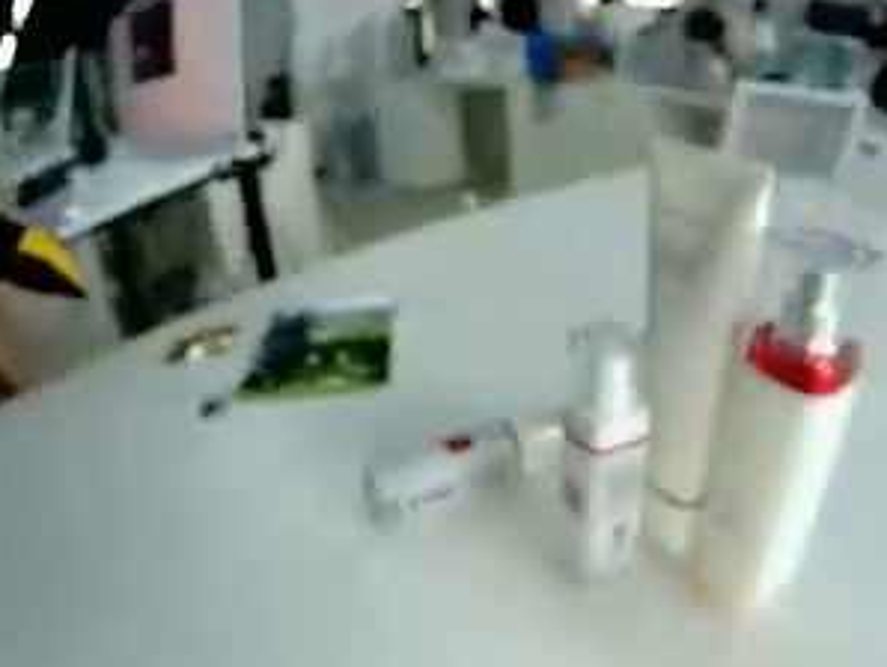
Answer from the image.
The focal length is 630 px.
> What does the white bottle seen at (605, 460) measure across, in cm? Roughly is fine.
about 3 centimeters
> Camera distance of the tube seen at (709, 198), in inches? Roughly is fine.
about 8 inches
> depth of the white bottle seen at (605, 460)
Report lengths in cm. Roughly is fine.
about 24 centimeters
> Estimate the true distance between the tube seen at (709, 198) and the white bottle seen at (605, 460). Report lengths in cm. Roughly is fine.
about 11 centimeters
